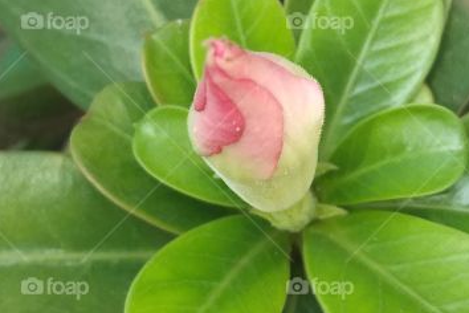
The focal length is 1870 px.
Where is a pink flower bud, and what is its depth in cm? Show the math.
Pixel: (257, 125)
Opposite edges: (225, 39), (289, 208)
Span in pixels = sqrt((289 - 225)^2 + (208 - 39)^2) = 181 px
True span ≈ 3.2 cm
Depth = focal length * true span / span in pixels = 1870 * 3.2 / 181 = 33.1 cm
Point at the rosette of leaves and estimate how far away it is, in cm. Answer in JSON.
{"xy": [219, 273], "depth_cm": 35.3}
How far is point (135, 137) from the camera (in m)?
0.354
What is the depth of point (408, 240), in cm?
35.2
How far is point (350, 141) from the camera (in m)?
0.369
